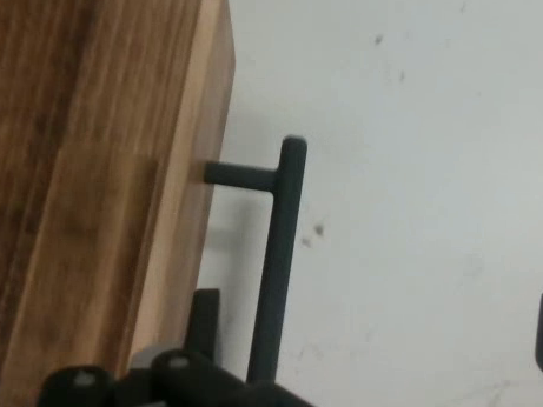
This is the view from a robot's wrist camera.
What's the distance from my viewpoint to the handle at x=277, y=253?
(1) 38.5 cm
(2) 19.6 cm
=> (1) 38.5 cm
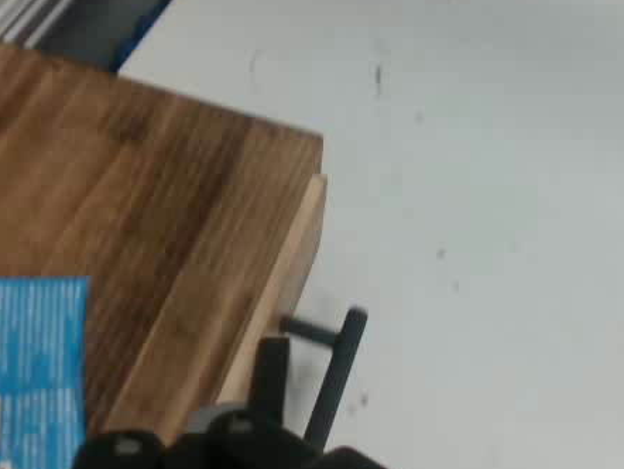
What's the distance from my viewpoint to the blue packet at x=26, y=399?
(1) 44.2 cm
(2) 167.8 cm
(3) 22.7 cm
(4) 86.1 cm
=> (1) 44.2 cm
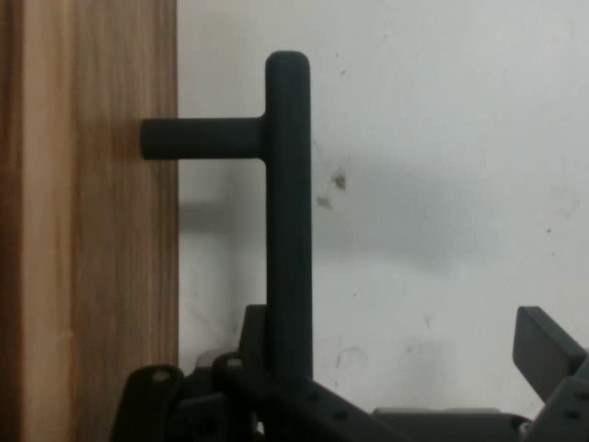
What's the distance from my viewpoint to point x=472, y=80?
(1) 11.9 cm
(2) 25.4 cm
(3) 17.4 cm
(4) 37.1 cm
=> (2) 25.4 cm
